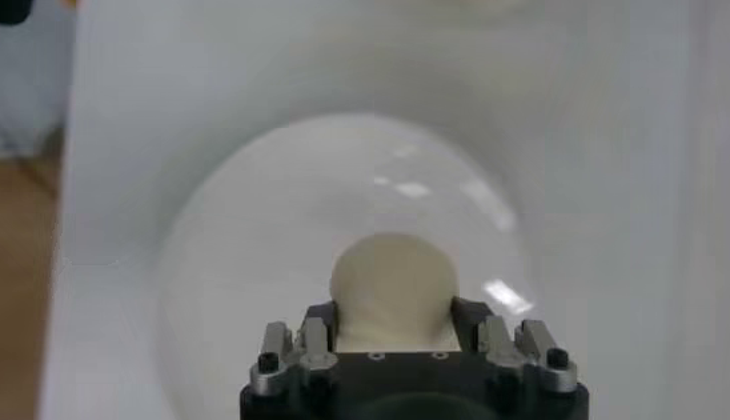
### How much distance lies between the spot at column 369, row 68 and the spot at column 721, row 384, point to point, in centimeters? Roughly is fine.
47 centimeters.

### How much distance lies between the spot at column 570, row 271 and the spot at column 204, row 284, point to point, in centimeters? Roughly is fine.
33 centimeters.

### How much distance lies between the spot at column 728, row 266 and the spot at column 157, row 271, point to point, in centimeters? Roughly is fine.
53 centimeters.

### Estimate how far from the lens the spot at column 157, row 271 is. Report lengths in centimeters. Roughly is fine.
33 centimeters.

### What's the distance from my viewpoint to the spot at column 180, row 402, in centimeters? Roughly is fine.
33 centimeters.

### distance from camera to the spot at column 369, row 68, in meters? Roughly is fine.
0.36 meters.

